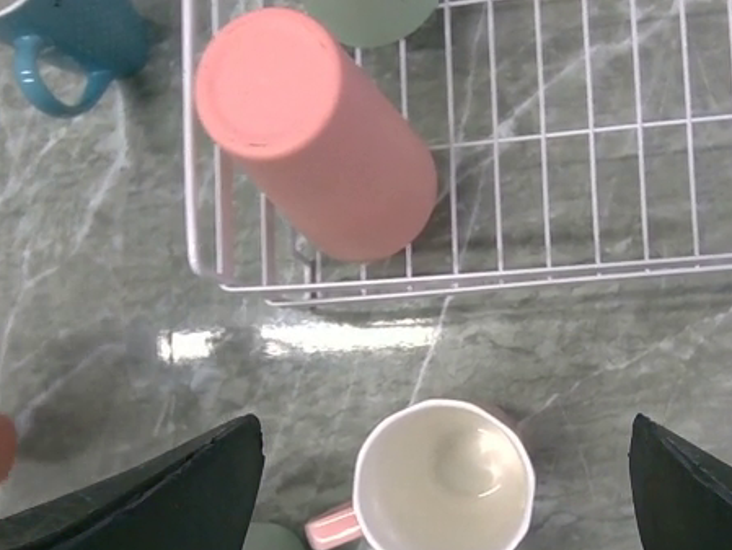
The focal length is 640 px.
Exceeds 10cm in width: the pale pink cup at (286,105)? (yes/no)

No

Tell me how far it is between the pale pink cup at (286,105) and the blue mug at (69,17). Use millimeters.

About 225mm apart.

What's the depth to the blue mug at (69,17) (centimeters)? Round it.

Maybe 36cm.

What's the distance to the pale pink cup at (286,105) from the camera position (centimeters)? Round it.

Around 24cm.

